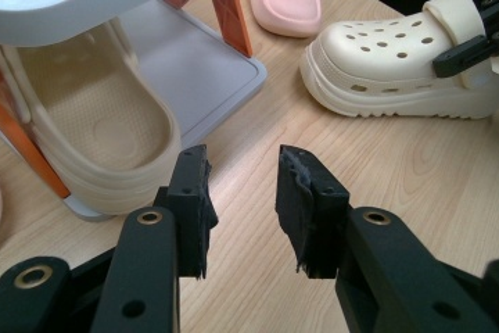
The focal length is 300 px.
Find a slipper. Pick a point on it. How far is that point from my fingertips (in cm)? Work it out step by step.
Where the fingertips would meet: at (240, 171), depth: about 11.2 cm
Slipper: at (365, 64), depth: about 28.1 cm
Forward = object depth - fingertip depth = 28.1 - 11.2 = 16.9 cm
Right of the fingertips: about 13.2 cm
Down from the fingertips: about -9.8 cm
Distance = sqrt(forward^2 + right^2 + down^2) = sqrt(16.9^2 + 13.2^2 + (-9.8)^2) = 23.6 cm
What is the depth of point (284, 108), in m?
0.32
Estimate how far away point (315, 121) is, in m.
0.32
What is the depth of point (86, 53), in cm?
24.3
